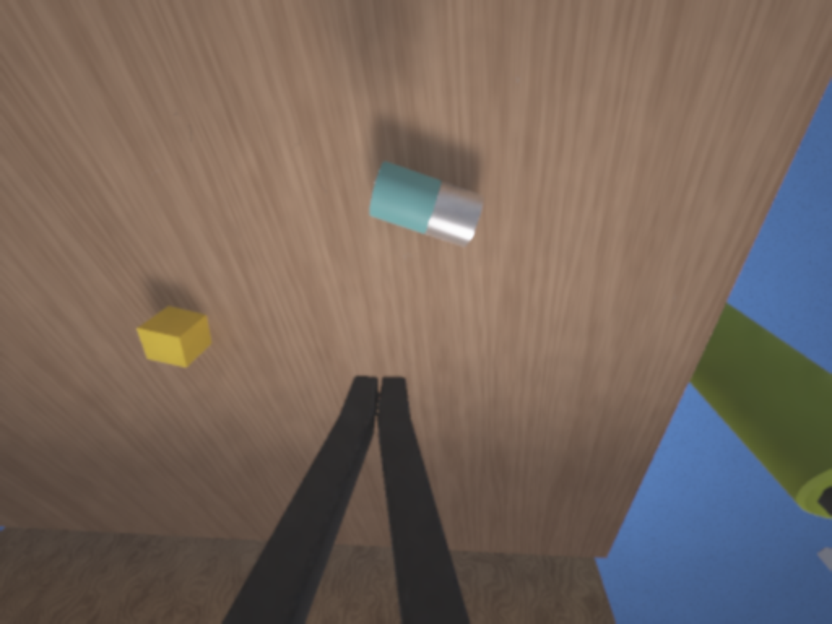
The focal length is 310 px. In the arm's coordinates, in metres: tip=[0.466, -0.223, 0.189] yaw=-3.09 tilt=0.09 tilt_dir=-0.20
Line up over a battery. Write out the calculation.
Battery: at (424, 203)
Where the gripper would land: (409, 270)
Error right in the picture: about 0.008 m
Error up in the picture: about 0.046 m
Picture right, in the arm's axes = (cos(yaw), sin(yaw)) = (cos(-3.09), sin(-3.09)) = (-0.999, -0.052)
Picture up, in the arm's axes = (-sin(yaw), cos(yaw)) = (0.052, -0.999)
Move = error right * picture right + error up * picture up = 0.008 * (-0.999, -0.052) + 0.046 * (0.052, -0.999) = (-0.006, -0.046) m
Target = tip + move = (0.466, -0.223) + (-0.006, -0.046) = (0.460, -0.269) m
Length of the move = sqrt((-0.006)^2 + (-0.046)^2) = 0.046 m
Lined up before moving (within 0.02 m)? 0.046 >= 0.02, so no
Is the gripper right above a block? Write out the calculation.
Block: at (174, 337)
Where the gripper would land: (409, 270)
Error right in the picture: about -0.147 m
Error up in the picture: about -0.044 m
Picture right, in the arm's axes = (cos(yaw), sin(yaw)) = (cos(-3.09), sin(-3.09)) = (-0.999, -0.052)
Picture up, in the arm's axes = (-sin(yaw), cos(yaw)) = (0.052, -0.999)
Move = error right * picture right + error up * picture up = -0.147 * (-0.999, -0.052) + (-0.044) * (0.052, -0.999) = (0.145, 0.052) m
Target = tip + move = (0.466, -0.223) + (0.145, 0.052) = (0.611, -0.171) m
Length of the move = sqrt(0.145^2 + 0.052^2) = 0.154 m
Lined up (within 0.02 m)? 0.154 >= 0.02, so no
